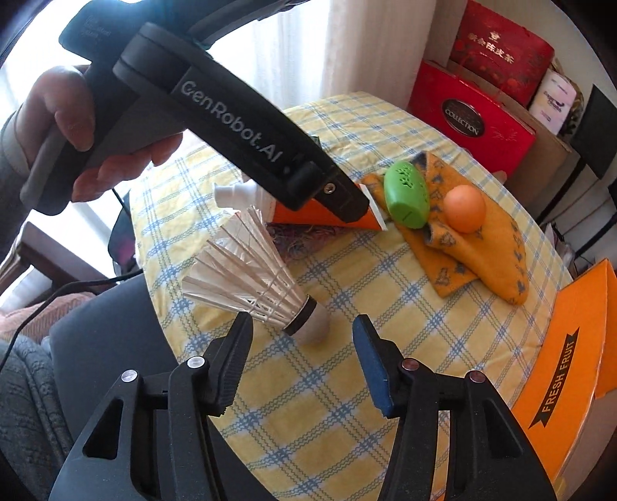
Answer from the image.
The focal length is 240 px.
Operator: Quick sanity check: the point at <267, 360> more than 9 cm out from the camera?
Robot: Yes.
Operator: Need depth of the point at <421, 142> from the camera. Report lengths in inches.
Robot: 10.2 in.
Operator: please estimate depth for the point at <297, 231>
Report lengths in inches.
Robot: 7.0 in.
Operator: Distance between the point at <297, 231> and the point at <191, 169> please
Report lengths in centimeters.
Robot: 14.4 cm.
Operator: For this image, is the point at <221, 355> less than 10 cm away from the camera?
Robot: Yes.
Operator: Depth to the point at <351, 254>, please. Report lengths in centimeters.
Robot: 17.5 cm.
